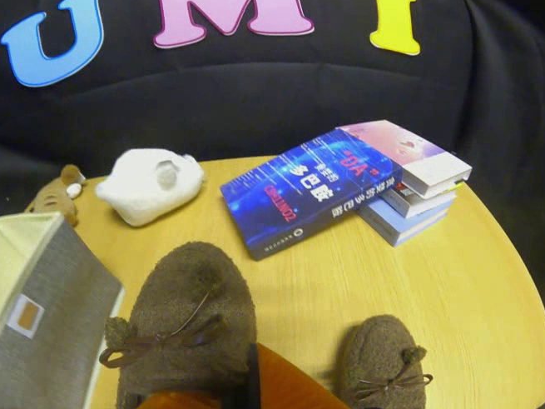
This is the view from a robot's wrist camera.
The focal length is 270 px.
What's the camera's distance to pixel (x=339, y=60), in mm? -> About 564mm from the camera.
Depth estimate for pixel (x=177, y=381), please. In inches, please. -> 3.3in or so.
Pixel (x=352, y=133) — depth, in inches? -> 20.0in.
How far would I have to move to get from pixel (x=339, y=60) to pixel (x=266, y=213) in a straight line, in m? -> The distance is about 0.489m.
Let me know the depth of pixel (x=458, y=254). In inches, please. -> I'd estimate 14.1in.
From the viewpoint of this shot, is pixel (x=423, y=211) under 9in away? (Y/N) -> N
